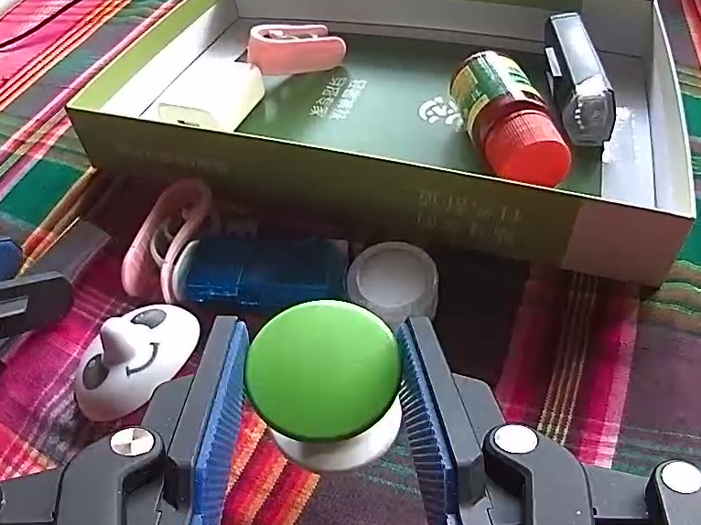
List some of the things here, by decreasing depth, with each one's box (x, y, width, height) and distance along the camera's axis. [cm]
pink clip: [247, 24, 100, 51]; 25.2 cm
white eraser block: [157, 62, 107, 70]; 23.7 cm
black and silver device: [545, 13, 71, 134]; 19.6 cm
pink clip: [121, 178, 92, 127]; 18.9 cm
red-capped bottle: [450, 50, 121, 138]; 18.9 cm
white round container: [347, 241, 91, 89]; 16.3 cm
white mask figurine: [75, 305, 125, 118]; 15.0 cm

